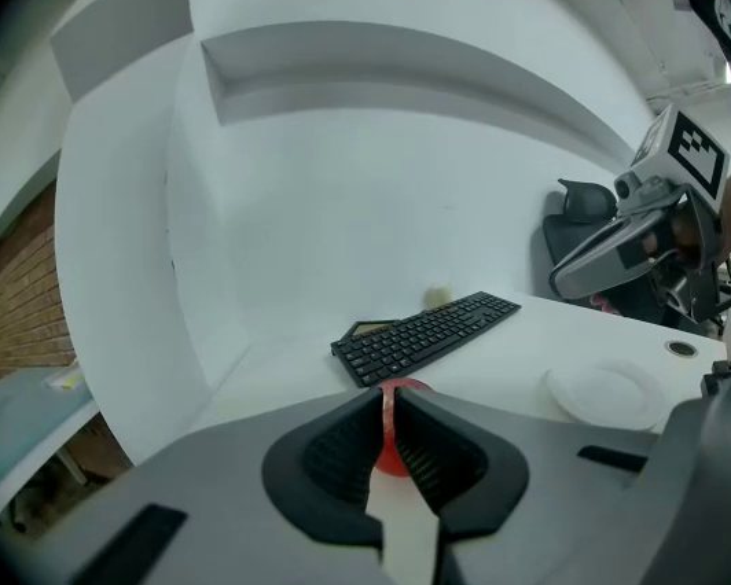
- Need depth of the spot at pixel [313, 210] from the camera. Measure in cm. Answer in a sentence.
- The depth of the spot at pixel [313, 210] is 47.8 cm.
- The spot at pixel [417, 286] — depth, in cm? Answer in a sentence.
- The camera sees the spot at pixel [417, 286] at a depth of 54.9 cm.
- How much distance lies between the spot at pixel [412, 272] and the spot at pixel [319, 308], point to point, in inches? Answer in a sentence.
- The direct distance between the spot at pixel [412, 272] and the spot at pixel [319, 308] works out to 10.2 in.
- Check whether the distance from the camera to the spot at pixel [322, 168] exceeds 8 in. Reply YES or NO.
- YES
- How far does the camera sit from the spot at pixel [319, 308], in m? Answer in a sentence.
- Looking through the camera, the spot at pixel [319, 308] is about 0.517 m away.
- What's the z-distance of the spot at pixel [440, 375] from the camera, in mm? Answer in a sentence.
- From the lens, the spot at pixel [440, 375] is about 282 mm away.
